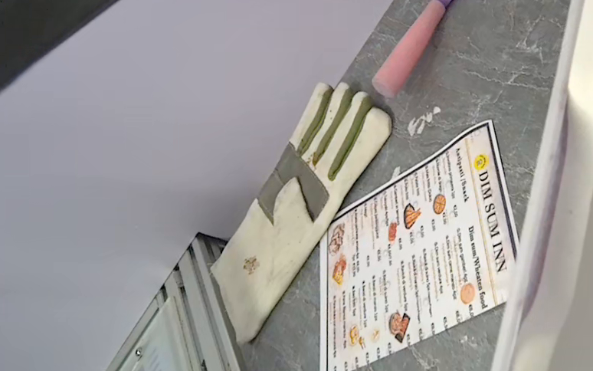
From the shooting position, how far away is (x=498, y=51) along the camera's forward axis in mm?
405

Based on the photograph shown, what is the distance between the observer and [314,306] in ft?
1.613

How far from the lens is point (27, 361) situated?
28.51 inches

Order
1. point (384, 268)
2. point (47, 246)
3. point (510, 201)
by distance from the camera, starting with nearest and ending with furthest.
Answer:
point (510, 201) → point (384, 268) → point (47, 246)

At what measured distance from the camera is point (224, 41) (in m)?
0.592

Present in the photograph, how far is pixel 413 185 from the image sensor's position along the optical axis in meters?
0.438

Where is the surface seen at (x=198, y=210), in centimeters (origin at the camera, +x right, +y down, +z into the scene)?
(-10.3, 2.6, 68.5)

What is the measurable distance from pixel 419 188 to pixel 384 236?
0.050m

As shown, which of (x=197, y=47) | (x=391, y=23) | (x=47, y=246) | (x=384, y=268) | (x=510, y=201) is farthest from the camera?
(x=47, y=246)

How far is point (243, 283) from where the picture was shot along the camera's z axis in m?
0.587

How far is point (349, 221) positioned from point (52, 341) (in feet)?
1.332

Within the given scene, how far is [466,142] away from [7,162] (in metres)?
0.443

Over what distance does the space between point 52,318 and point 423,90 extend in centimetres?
49.0

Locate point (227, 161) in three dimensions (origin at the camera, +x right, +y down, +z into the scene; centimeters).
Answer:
(-7.0, -2.8, 66.2)

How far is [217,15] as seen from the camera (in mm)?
577

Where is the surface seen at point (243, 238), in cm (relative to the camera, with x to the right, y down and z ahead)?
(-4.8, 5.2, 61.9)

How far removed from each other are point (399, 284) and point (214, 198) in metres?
0.322

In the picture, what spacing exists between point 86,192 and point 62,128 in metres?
0.070

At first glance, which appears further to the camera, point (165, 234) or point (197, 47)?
point (165, 234)

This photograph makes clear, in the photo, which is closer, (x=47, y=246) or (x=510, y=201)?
(x=510, y=201)

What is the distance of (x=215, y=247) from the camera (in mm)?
708

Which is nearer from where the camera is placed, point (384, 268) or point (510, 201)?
point (510, 201)

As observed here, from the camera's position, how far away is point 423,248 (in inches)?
16.00
